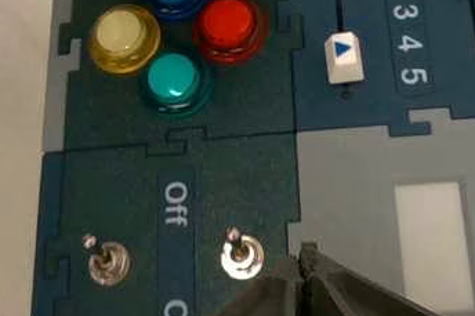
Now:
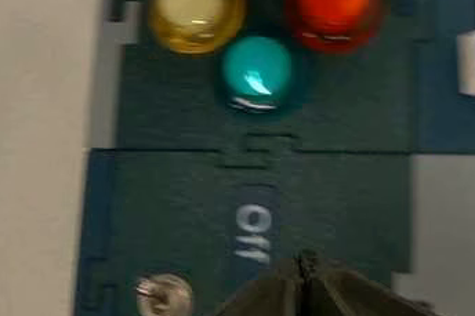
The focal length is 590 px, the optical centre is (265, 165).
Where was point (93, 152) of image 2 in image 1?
[48, 155]
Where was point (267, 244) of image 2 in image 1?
[186, 211]
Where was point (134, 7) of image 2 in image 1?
[77, 43]
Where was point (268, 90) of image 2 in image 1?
[182, 93]
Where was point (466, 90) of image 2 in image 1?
[330, 80]
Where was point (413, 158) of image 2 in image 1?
[296, 135]
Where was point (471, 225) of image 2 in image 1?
[343, 181]
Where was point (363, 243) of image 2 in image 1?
[262, 203]
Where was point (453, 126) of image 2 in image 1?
[325, 109]
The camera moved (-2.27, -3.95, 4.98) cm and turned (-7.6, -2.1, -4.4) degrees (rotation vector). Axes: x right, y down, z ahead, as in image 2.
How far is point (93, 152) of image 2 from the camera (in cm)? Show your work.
In image 1: (48, 155)
Lens distortion: small
With the camera's turn undone = (48, 155) rotated by (7.6, 2.1, 4.4) degrees = (74, 61)
Shift in y = 61 - 152 = -91 px
Pixels from centre = 61 - 165 = -104 px
Depth = (focal length · move down - pixels from centre · move ahead) / shift = (590 · (-3.95) - (-104) · 4.98) / (-91) = (-2330.5 - (-517.92)) / (-91) = -1812.58 / (-91) = 19.9 cm
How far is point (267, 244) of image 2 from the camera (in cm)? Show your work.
In image 1: (186, 211)
Lens distortion: small
With the camera's turn undone = (186, 211) rotated by (7.6, 2.1, 4.4) degrees = (208, 127)
Shift in y = 127 - 244 = -117 px
Pixels from centre = 127 - 165 = -38 px
Depth = (focal length · move down - pixels from centre · move ahead) / shift = (590 · (-3.95) - (-38) · 4.98) / (-117) = (-2330.5 - (-189.24)) / (-117) = -2141.26 / (-117) = 18.3 cm
